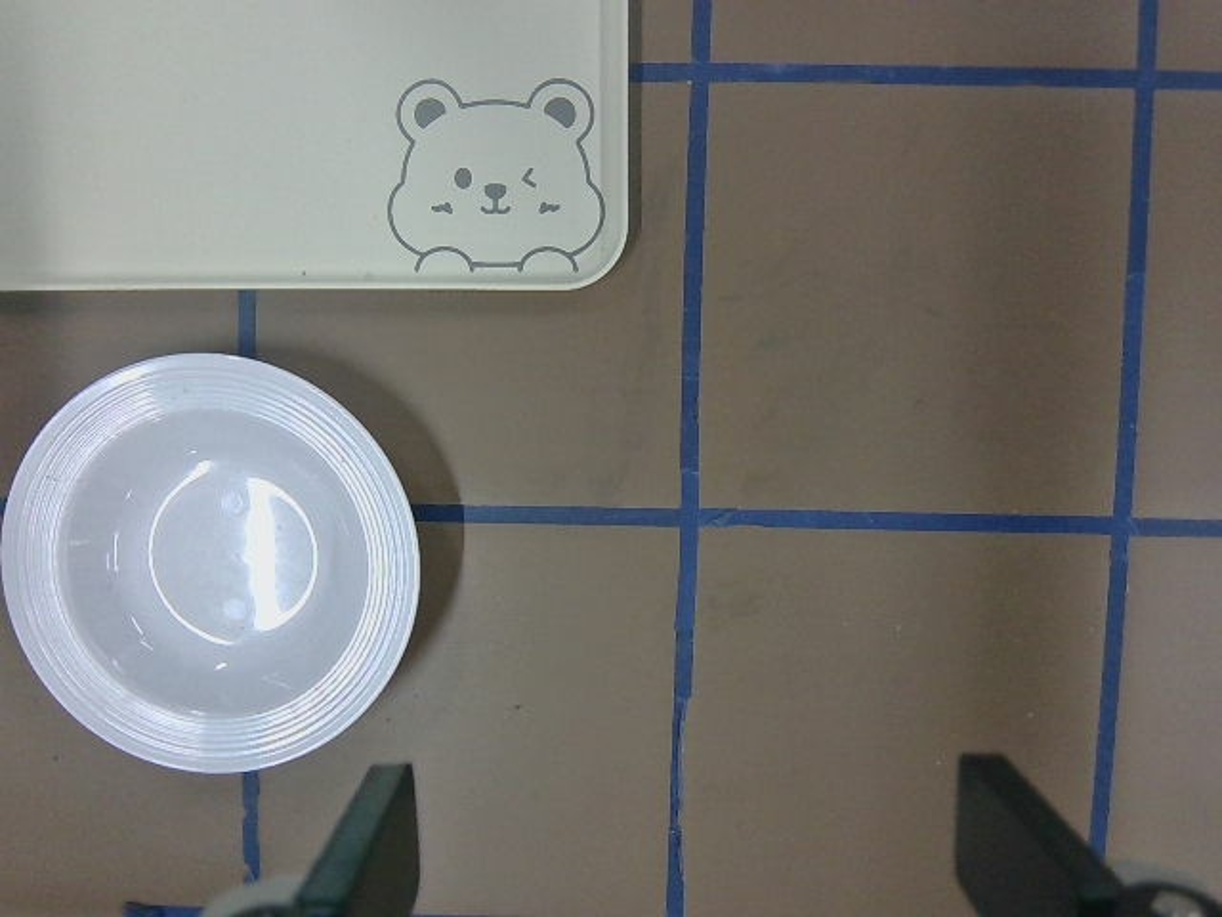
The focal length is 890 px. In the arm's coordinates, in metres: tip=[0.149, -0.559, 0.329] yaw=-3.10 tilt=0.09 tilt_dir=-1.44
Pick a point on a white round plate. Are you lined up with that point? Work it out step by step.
White round plate: pixel (210, 553)
Where the gripper would land: (648, 557)
Offset right in the picture ≈ -0.242 m
Offset up in the picture ≈ 0.008 m
Picture right, in the arm's axes = (cos(yaw), sin(yaw)) = (cos(-3.10), sin(-3.10)) = (-0.999, -0.042)
Picture up, in the arm's axes = (-sin(yaw), cos(yaw)) = (0.042, -0.999)
Move = offset right × picture right + offset up × picture up = -0.242 × (-0.999, -0.042) + 0.008 × (0.042, -0.999) = (0.242, 0.002) m
Target = tip + move = (0.149, -0.559) + (0.242, 0.002) = (0.391, -0.557) m
Length of the move = √(0.242² + 0.002²) = 0.242 m
Lined up (within 0.02 m)? 0.242 ≥ 0.02, so no
